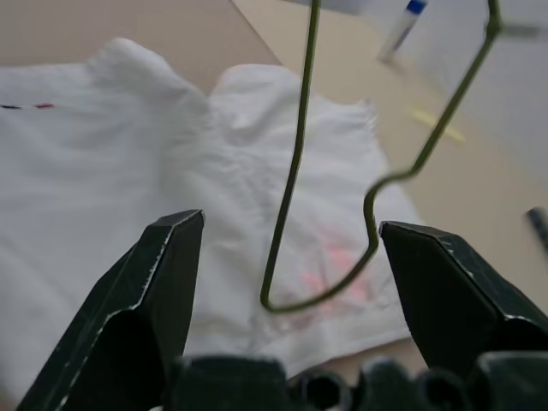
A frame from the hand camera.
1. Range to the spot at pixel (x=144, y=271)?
The distance from the camera to the spot at pixel (x=144, y=271) is 6.3 cm.
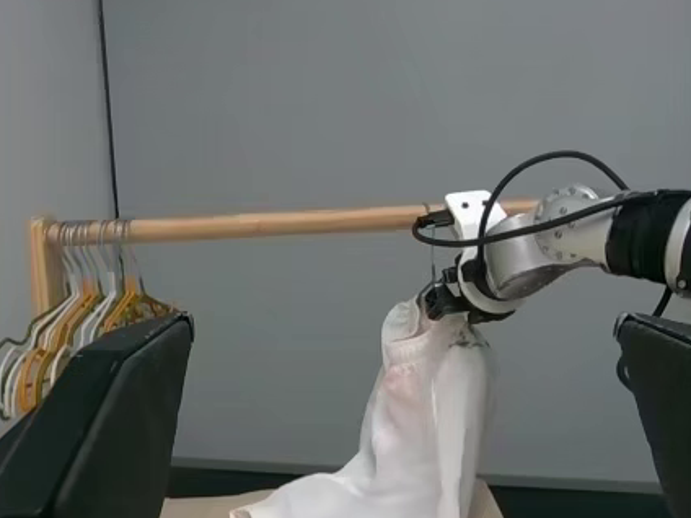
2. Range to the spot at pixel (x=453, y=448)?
The distance from the camera to the spot at pixel (x=453, y=448) is 57.1 cm.
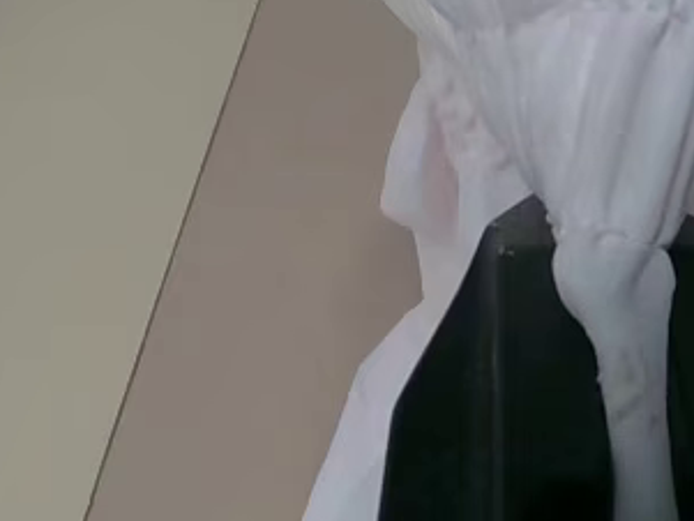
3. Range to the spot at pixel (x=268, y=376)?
The distance from the camera to the spot at pixel (x=268, y=376) is 31.4 cm.
